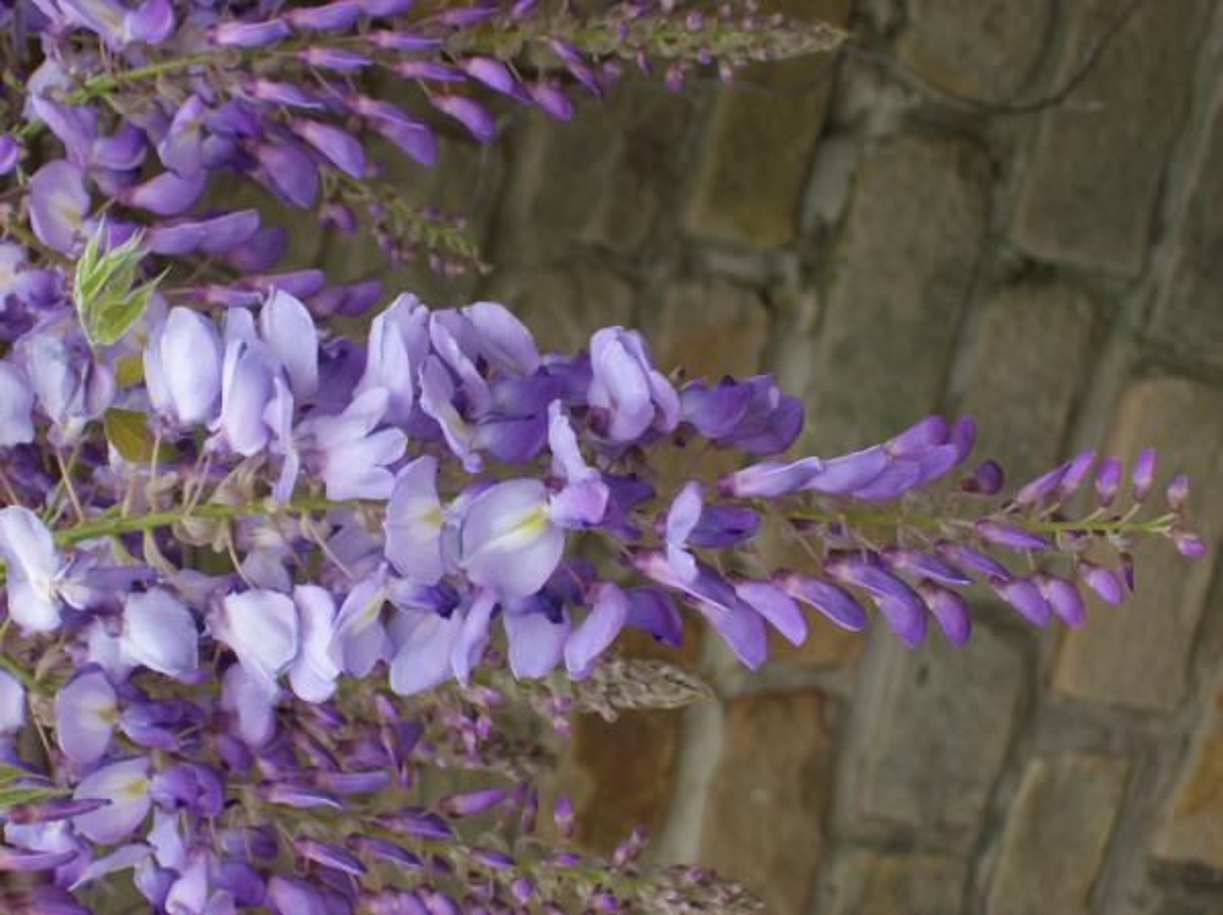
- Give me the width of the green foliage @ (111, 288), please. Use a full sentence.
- The estimated width of the green foliage @ (111, 288) is 1.9 centimeters.
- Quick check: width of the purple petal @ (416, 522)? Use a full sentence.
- The physical width of the purple petal @ (416, 522) comes out to 1.4 centimeters.
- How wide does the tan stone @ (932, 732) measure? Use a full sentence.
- Measured across, the tan stone @ (932, 732) comes to 8.0 centimeters.
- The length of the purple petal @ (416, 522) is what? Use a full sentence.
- The maximum extent of the purple petal @ (416, 522) is roughly 2.8 centimeters.
